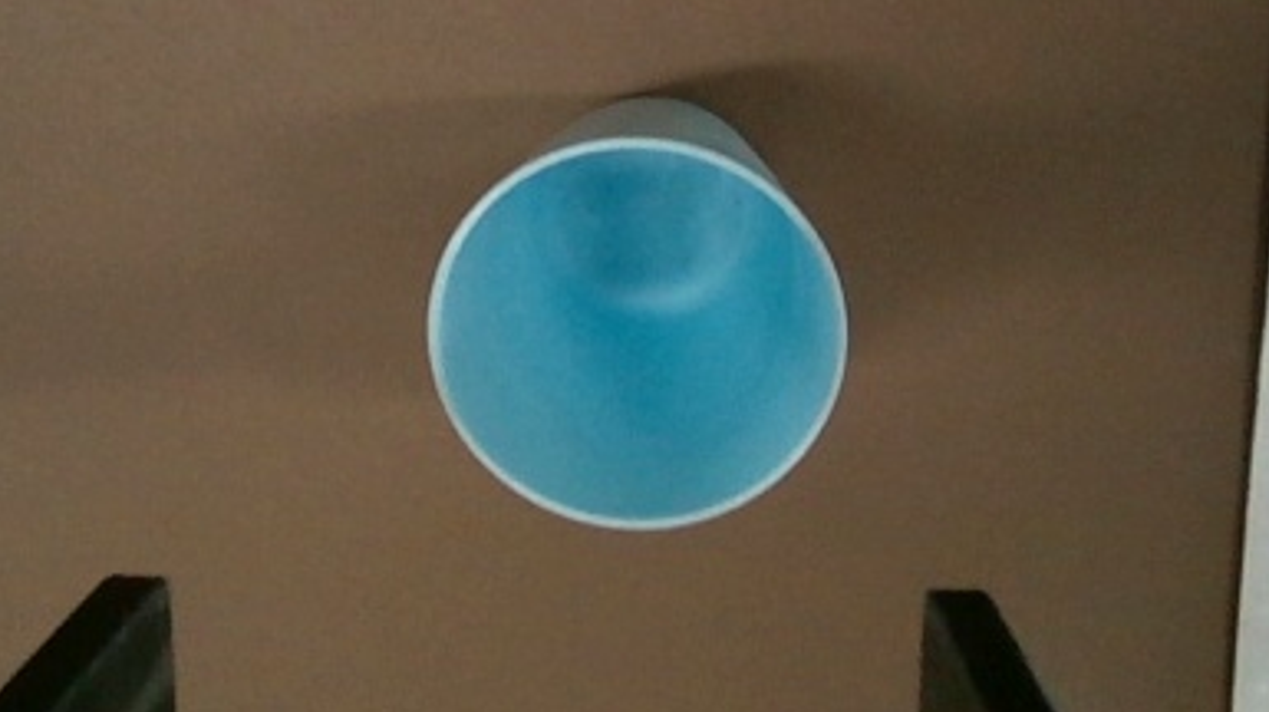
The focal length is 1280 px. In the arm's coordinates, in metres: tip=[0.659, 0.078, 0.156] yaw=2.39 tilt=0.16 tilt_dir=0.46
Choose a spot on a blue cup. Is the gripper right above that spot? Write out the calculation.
Blue cup: pixel (637, 308)
Spot straight below the gripper: (624, 266)
Error right in the picture: about 0.003 m
Error up in the picture: about -0.011 m
Picture right, in the arm's axes = (cos(yaw), sin(yaw)) = (cos(2.39), sin(2.39)) = (-0.731, 0.683)
Picture up, in the arm's axes = (-sin(yaw), cos(yaw)) = (-0.683, -0.731)
Move = error right * picture right + error up * picture up = 0.003 * (-0.731, 0.683) + (-0.011) * (-0.683, -0.731) = (0.005, 0.010) m
Target = tip + move = (0.659, 0.078) + (0.005, 0.010) = (0.664, 0.088) m
Length of the move = sqrt(0.005^2 + 0.010^2) = 0.011 m
Lined up (within 0.02 m)? 0.011 < 0.02, so yes
